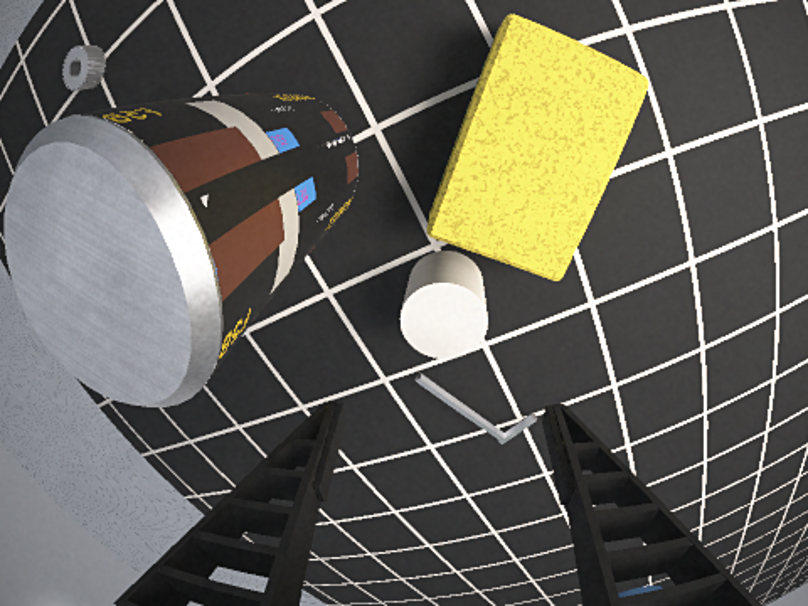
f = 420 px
fingers-to-sponge vertical offset, tool frame	up 7.1 centimeters
the sponge forward distance from tips along the tool axis	5.0 centimeters
the gear lateral displacement from the gripper axis	left 17.5 centimeters
the cylinder at (445, 305) distance from fingertips	4.8 centimeters
side shift to align with the can at (169, 231)	left 4.4 centimeters
